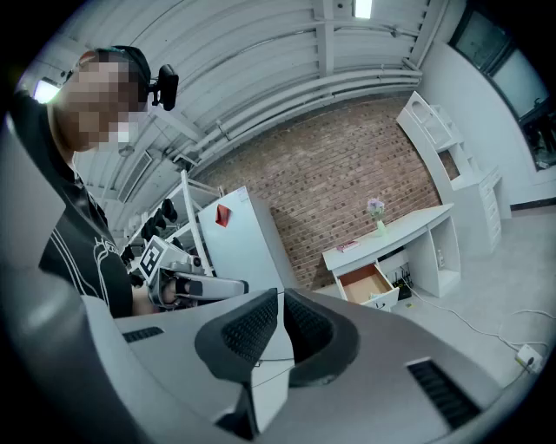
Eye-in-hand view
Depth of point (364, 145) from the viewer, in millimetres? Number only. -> 1414
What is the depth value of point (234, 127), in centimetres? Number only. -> 155.5
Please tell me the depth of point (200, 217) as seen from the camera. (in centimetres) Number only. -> 112.7
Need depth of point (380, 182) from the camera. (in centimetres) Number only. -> 134.8
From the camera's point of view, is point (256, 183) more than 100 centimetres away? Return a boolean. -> true
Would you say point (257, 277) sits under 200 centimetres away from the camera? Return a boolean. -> true
